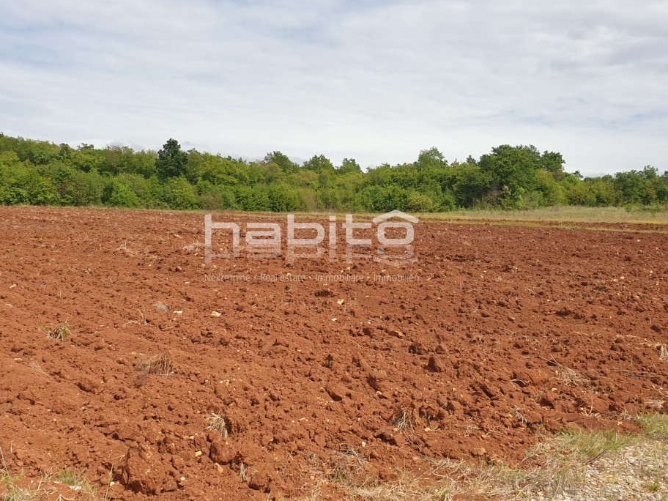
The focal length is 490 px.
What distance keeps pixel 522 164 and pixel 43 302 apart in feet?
187

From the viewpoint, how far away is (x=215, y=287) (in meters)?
9.05

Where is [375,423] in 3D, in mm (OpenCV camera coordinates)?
(388, 1643, 4709)

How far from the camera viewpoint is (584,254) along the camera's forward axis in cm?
1518

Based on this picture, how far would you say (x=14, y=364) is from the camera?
484cm

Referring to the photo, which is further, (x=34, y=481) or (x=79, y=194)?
(x=79, y=194)

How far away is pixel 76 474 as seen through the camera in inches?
140

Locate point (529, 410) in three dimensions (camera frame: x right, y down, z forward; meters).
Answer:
(2.02, 1.65, 5.20)

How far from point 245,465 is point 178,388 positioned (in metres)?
1.27

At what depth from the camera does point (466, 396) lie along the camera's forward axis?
5315 mm

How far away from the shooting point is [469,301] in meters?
8.93

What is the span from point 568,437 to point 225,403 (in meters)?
3.23

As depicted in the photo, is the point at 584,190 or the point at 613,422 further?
the point at 584,190

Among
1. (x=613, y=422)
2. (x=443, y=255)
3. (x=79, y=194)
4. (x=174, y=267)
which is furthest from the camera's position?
(x=79, y=194)

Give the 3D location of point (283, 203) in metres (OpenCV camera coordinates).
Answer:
(-5.50, -5.14, 53.31)

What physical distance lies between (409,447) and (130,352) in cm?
333

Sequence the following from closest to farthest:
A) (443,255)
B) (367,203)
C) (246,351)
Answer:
(246,351)
(443,255)
(367,203)

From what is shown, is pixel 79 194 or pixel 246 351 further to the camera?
pixel 79 194

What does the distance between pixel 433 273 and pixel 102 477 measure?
349 inches

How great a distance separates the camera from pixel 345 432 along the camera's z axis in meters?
4.53

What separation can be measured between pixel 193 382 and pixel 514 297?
259 inches

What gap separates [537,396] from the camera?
5502 millimetres

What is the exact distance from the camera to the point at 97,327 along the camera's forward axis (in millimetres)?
6317
